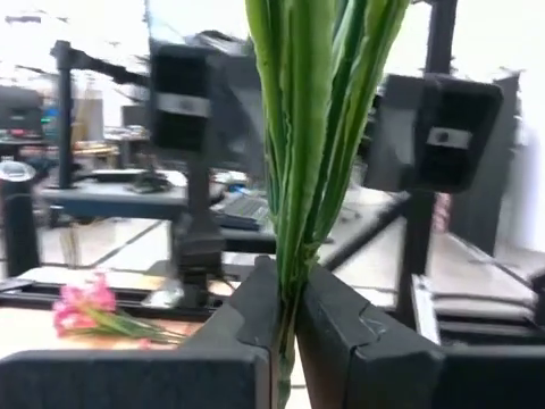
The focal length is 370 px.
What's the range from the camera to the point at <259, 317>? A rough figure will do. 3 inches
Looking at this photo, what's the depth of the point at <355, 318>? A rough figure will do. 3 inches
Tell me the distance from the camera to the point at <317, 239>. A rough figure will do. 4 inches
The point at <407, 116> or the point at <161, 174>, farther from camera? The point at <161, 174>
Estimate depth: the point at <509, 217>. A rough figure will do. 142 inches
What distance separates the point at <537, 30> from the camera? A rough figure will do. 135 inches
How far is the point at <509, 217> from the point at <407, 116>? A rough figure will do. 159 inches
